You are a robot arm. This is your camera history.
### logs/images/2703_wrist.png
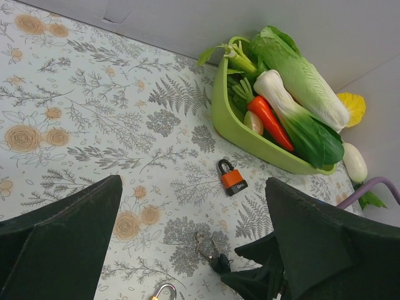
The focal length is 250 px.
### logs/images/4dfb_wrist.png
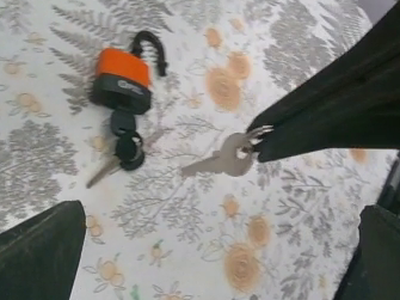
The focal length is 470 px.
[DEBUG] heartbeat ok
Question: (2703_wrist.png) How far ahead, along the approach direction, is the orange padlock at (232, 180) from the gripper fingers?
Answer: 7.0 inches

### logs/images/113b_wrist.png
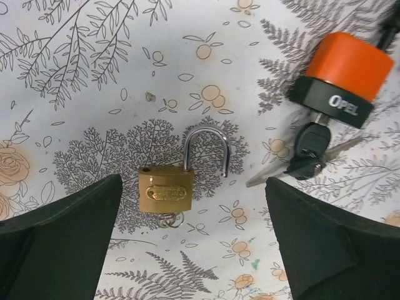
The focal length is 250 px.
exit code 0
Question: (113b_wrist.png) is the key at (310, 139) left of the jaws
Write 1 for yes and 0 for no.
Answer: 0

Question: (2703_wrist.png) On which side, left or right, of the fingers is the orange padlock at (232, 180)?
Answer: right

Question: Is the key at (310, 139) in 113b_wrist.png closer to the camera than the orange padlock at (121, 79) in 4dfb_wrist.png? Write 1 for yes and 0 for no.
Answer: 1

